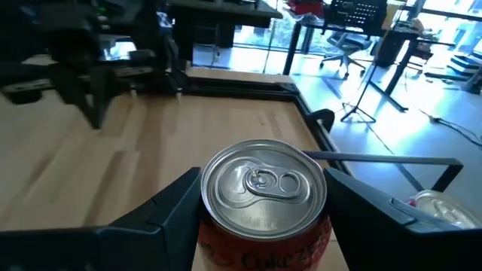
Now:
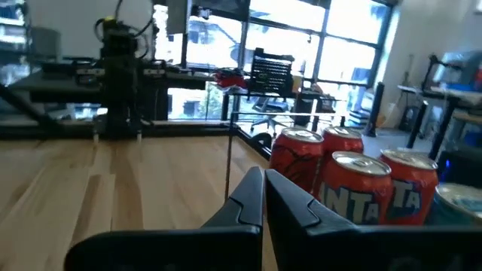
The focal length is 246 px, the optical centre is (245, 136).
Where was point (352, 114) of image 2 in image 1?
[456, 60]
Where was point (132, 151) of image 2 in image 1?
[167, 116]
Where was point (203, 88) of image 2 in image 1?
[267, 26]
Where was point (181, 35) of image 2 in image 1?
out of view
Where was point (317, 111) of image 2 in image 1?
[407, 54]
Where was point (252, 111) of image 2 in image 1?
[326, 43]
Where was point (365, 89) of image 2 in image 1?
out of view
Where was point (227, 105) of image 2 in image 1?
[298, 37]
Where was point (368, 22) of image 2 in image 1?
out of view
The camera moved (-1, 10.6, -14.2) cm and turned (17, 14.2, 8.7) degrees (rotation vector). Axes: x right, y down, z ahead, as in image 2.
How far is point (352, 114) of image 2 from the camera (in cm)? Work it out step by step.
Same point in image 1: (456, 60)
Lens distortion: small
Without the rotation = (456, 60) rotated by (-17, -14.2, -8.7) degrees = (354, 120)
Disparity in y = 120 - 114 = 6 px, too small to triangulate
Depth ≈ 484.8 cm
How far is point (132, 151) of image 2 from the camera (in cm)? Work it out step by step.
Same point in image 1: (167, 116)
Lens distortion: small
Without the rotation = (167, 116) rotated by (-17, -14.2, -8.7) degrees = (92, 211)
Disparity in y = 211 - 151 = 60 px
Pixels from centre = 211 - 136 = 75 px
Depth = (focal length * move down - pixels from centre * move ahead) / disparity = (246 * 10.6 - 75 * (-14.2)) / 60 = (2607.6 - (-1065)) / 60 = 3672.6 / 60 = 61.2 cm
